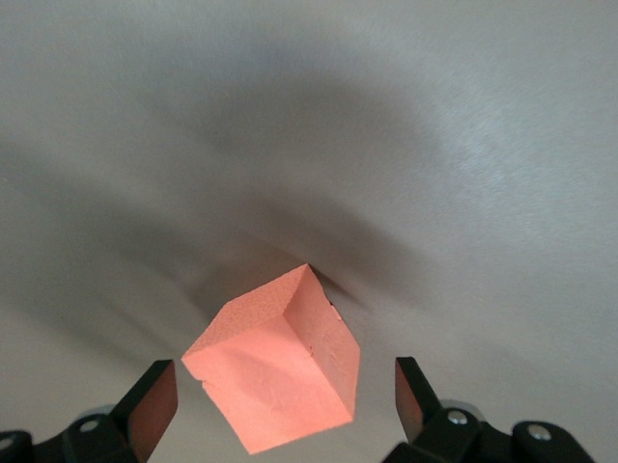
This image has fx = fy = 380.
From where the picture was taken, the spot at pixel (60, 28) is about 21 cm away.
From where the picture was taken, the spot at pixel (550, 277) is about 21 cm away.
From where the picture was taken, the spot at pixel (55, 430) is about 30 cm away.
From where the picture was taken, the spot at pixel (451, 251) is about 21 cm away.
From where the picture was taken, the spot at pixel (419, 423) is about 12 cm away.
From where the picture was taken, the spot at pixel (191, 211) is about 23 cm away.
